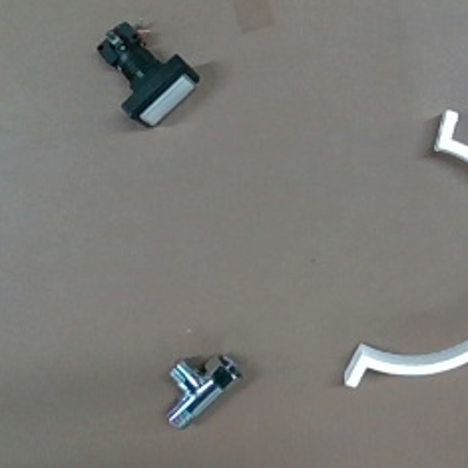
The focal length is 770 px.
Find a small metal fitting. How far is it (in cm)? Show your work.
Pixel: (202, 383)
Edges: (176, 364), (213, 404)
Apparent size = sqrt((213 - 176)^2 + (404 - 364)^2) = 54 px
Real size ≈ 3.7 cm
Distance = focal length * real size / apparent size = 770 * 3.7 / 54 = 52.8 cm
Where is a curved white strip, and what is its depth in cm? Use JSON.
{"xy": [369, 357], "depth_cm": 51.8}
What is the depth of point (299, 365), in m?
0.54
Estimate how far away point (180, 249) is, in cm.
53.2
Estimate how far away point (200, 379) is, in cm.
52.6
